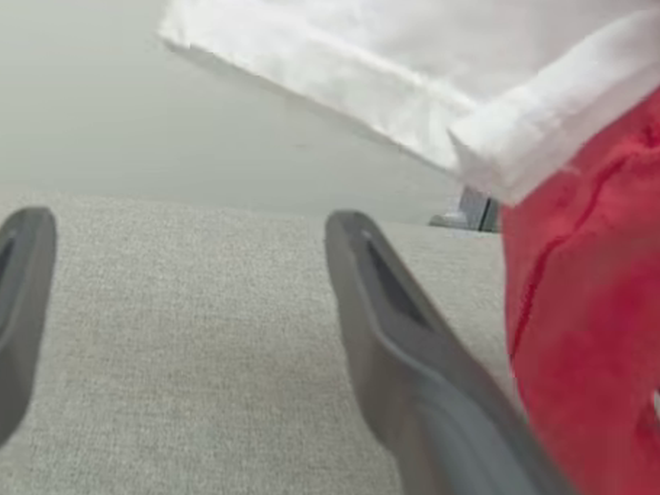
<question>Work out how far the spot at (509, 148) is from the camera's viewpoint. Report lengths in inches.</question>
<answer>6.1 inches</answer>
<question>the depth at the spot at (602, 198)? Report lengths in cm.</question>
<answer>15.5 centimeters</answer>
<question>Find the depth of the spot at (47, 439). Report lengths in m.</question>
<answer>0.250 meters</answer>
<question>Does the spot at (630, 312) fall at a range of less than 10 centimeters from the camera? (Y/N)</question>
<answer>N</answer>
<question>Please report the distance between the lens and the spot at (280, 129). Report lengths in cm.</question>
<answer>71.6 centimeters</answer>
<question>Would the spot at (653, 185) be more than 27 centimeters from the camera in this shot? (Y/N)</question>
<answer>N</answer>
